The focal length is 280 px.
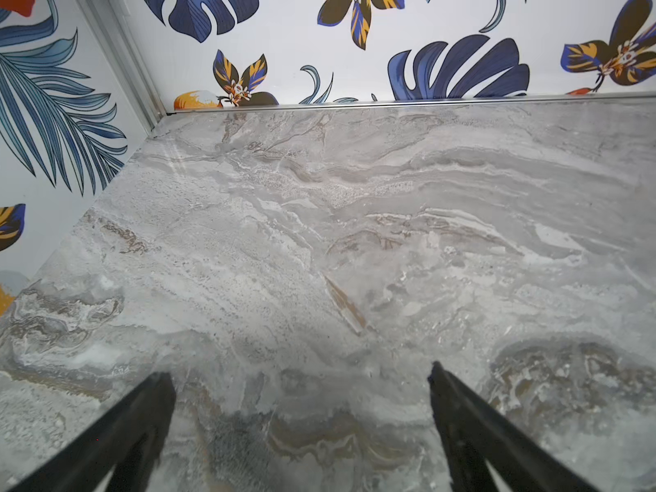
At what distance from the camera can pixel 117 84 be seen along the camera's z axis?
36.5 cm

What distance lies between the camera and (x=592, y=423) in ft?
0.567

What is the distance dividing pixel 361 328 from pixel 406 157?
0.205 m

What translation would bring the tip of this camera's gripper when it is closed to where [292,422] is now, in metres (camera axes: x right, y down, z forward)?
(-0.014, 0.053, 0.073)

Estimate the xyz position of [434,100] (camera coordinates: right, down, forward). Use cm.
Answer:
(16.5, -21.5, 43.9)

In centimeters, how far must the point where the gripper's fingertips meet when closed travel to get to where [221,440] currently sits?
10.6

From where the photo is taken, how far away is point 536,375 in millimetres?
187

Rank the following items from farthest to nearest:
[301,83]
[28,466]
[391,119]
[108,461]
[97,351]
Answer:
[301,83], [391,119], [97,351], [28,466], [108,461]

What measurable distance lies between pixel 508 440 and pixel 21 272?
411 millimetres

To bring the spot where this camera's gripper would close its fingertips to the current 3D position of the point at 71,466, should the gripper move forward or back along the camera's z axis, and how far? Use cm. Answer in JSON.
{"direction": "back", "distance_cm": 4.3}

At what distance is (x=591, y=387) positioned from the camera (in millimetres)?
183

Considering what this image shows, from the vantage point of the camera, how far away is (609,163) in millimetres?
307

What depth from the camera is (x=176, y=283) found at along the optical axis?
22.7 cm

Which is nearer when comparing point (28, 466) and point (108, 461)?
point (108, 461)

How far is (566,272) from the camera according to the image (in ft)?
0.756

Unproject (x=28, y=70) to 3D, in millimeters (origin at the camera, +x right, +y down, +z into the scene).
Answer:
(-324, -177, 258)

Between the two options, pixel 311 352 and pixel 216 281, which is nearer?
pixel 311 352

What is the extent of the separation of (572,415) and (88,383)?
0.305m

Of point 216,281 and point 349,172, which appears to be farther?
point 349,172

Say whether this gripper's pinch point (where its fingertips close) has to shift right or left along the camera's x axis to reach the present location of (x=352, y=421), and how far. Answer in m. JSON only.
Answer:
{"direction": "right", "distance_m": 0.023}

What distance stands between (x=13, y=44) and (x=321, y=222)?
360 mm

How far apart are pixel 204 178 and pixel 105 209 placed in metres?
0.111

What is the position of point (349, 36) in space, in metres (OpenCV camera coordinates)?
(0.030, -0.278, 0.382)

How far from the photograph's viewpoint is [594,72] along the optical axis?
1.318ft

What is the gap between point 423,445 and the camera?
0.165m

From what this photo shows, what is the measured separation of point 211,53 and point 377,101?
10.49 inches

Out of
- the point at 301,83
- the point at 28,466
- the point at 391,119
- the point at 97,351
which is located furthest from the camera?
the point at 301,83
